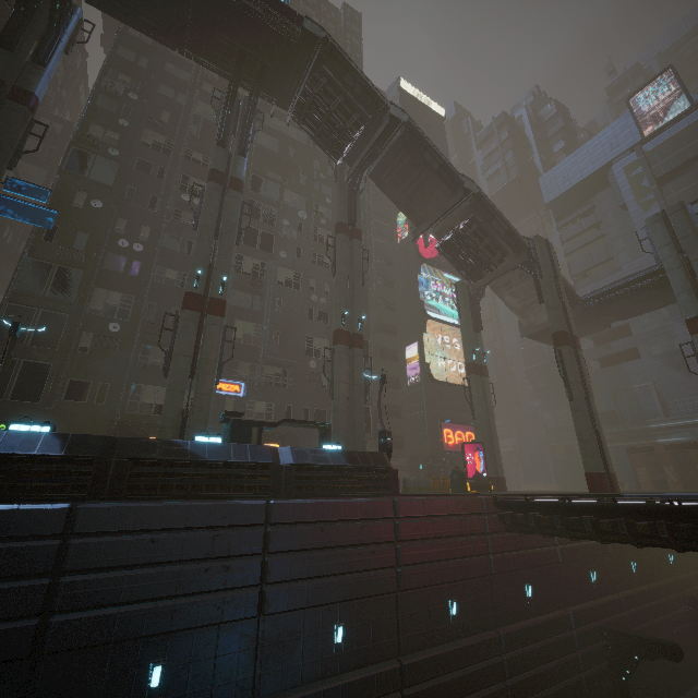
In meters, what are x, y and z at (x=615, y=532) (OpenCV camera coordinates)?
(11.20, 7.72, 14.66)

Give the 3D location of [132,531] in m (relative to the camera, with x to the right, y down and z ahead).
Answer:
(-6.78, 5.73, 10.94)

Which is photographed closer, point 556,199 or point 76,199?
point 76,199

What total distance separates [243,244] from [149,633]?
2583 centimetres

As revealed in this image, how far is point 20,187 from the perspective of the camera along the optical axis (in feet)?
57.0

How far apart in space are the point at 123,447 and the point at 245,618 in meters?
7.20

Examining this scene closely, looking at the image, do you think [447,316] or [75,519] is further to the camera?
[447,316]

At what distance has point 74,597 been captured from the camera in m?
9.79

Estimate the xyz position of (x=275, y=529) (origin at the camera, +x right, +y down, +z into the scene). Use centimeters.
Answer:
(-276, 677, 1309)

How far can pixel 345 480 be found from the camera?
15.7 meters

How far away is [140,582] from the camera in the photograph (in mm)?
10602

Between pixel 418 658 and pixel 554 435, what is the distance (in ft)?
156

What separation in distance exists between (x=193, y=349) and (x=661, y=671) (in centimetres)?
3513

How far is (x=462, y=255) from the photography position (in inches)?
1085

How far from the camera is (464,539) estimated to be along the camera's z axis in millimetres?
17484

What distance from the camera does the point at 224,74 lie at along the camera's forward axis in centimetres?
2344

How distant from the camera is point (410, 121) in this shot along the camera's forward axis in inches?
941

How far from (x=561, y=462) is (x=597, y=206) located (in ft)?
117

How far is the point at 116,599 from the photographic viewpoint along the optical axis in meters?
10.2

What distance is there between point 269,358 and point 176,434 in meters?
11.5

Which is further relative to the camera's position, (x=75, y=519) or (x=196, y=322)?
(x=196, y=322)

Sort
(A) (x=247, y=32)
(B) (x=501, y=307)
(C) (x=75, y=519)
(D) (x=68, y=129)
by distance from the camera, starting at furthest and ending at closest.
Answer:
1. (B) (x=501, y=307)
2. (D) (x=68, y=129)
3. (A) (x=247, y=32)
4. (C) (x=75, y=519)

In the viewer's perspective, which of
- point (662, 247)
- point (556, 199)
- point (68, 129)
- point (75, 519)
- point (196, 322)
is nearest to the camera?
point (75, 519)
